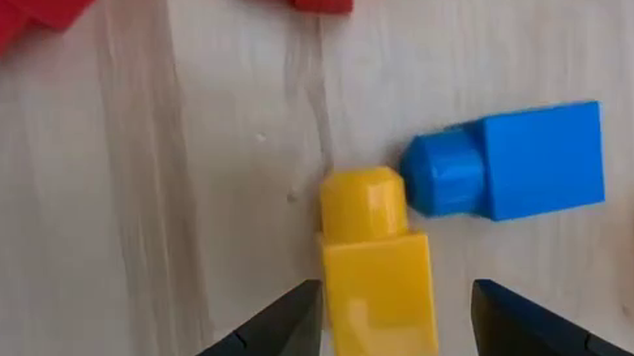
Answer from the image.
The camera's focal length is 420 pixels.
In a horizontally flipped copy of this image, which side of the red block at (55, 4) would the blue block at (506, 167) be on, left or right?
Left.
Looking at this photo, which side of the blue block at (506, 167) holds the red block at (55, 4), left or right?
Left.
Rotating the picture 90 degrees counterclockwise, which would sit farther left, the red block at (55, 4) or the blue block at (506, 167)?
The red block.
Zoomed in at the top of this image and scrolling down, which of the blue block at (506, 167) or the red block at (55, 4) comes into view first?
The red block.
